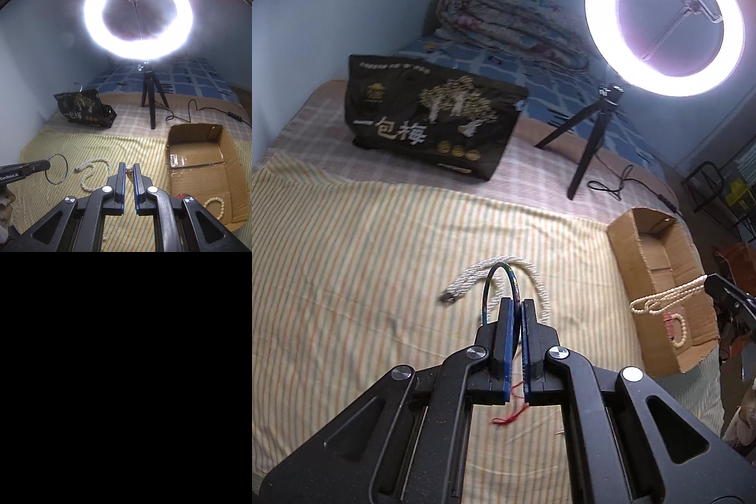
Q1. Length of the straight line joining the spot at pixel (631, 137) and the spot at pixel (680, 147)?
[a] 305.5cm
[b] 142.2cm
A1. b

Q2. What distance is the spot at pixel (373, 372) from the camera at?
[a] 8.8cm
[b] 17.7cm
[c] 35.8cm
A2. b

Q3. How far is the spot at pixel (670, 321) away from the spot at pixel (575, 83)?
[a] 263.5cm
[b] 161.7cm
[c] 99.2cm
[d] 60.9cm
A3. c

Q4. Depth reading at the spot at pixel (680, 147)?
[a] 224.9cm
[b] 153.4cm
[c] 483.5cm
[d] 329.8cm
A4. b

